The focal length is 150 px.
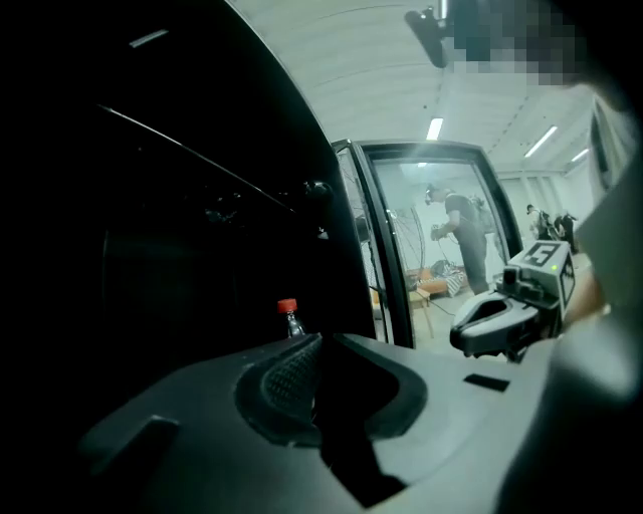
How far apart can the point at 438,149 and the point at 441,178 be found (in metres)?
0.08

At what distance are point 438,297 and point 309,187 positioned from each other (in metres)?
0.35

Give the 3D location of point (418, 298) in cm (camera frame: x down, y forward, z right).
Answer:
(8.6, 27.6, 19.5)

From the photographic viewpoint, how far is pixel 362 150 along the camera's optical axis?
0.28 meters

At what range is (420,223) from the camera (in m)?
0.29

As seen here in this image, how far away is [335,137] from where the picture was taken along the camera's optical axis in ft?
7.29

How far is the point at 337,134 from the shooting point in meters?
2.15

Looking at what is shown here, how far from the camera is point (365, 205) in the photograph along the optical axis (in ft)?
0.91

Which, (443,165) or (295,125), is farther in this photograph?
(443,165)

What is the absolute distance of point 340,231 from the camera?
27.6cm

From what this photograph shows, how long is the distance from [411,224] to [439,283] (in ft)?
0.46

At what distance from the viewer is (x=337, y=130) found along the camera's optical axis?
206.4 centimetres

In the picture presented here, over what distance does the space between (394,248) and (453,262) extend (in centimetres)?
16.0

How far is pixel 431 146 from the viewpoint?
27.0 cm

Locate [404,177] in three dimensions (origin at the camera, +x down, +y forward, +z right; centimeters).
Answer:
(-17.7, 29.0, 18.0)

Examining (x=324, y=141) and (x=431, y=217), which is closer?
(x=324, y=141)

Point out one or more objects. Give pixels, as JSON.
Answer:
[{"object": "distant person", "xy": [469, 234]}]
